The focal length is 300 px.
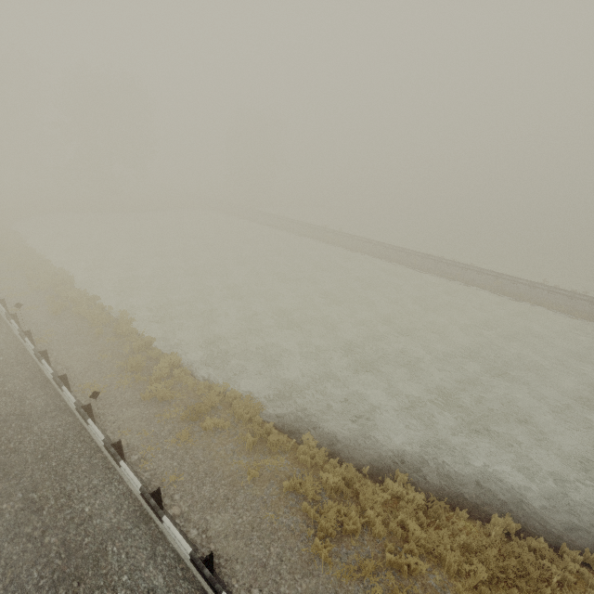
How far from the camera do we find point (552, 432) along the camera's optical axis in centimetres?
1233

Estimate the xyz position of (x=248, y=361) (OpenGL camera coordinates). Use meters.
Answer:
(-2.36, -3.13, -14.40)

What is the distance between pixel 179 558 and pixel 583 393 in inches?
749

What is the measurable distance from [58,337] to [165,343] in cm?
460

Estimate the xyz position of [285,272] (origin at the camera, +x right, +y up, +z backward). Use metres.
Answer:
(-1.06, 2.25, -27.17)

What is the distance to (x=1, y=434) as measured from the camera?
346 inches

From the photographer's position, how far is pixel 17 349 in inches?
488

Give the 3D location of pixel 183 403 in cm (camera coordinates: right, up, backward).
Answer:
(-420, -392, -1097)

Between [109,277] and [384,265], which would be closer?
[109,277]

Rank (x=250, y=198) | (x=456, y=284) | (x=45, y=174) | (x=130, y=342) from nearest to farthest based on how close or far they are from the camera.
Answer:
(x=130, y=342)
(x=456, y=284)
(x=45, y=174)
(x=250, y=198)

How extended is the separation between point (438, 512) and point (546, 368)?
13282 mm

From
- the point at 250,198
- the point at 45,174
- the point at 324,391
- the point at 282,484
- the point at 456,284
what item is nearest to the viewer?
the point at 282,484

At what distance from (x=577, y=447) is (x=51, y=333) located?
23.0 m

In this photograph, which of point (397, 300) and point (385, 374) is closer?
point (385, 374)

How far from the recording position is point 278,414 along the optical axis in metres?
11.4

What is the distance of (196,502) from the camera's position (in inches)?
312

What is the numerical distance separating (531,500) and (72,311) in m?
21.2

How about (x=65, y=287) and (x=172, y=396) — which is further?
(x=65, y=287)

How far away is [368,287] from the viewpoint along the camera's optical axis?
2616 centimetres
